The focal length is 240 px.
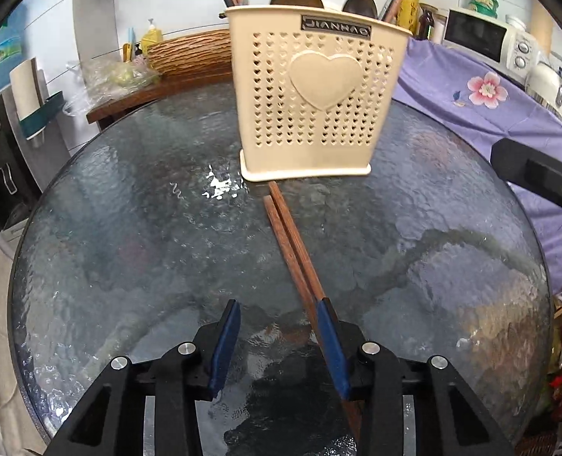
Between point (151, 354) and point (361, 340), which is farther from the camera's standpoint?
point (151, 354)

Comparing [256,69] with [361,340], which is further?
[256,69]

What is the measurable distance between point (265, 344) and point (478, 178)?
0.373 m

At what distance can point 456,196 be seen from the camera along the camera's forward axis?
22.4cm

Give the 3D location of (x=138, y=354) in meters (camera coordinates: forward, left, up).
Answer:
(0.111, 0.089, -0.077)

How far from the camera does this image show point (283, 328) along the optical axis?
129 mm

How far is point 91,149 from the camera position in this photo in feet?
0.962

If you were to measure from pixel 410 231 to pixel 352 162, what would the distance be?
3.40 inches

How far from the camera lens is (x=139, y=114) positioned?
0.376m

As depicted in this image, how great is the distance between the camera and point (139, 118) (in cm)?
36.2

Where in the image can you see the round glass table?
(127, 231)

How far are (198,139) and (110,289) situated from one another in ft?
0.704

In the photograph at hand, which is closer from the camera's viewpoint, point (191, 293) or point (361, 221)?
point (191, 293)

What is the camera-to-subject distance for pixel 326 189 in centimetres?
21.3

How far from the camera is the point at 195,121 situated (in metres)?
0.322

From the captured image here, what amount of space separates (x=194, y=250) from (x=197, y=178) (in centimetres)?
9.0

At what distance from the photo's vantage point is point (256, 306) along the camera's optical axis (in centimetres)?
13.8

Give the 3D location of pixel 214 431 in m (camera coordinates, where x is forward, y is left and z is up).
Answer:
(0.086, 0.036, -0.107)
